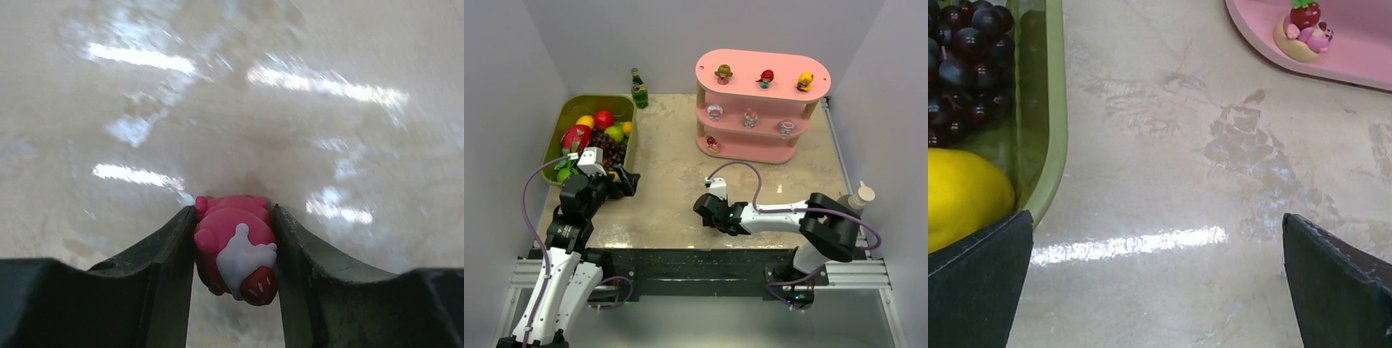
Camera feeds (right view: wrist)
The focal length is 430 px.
Question: Relative to my gripper, is the translucent olive bin at (x=1040, y=70) on the left or the right?
Answer: Left

Question: would 20cm of forward travel leave the gripper short of the translucent olive bin at (x=1040, y=70)
Answer: No

